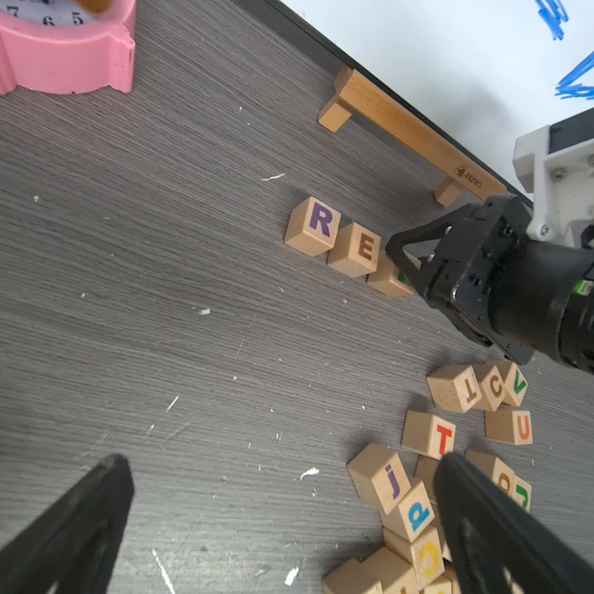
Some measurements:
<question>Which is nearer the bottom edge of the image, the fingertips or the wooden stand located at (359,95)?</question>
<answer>The fingertips</answer>
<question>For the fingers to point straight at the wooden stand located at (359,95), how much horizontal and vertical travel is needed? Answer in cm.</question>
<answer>Right: 6.5 centimeters / up: 9.6 centimeters</answer>
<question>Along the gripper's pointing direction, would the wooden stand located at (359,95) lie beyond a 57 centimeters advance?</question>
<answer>No</answer>
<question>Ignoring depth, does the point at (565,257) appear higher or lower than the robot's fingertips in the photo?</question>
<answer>Higher</answer>
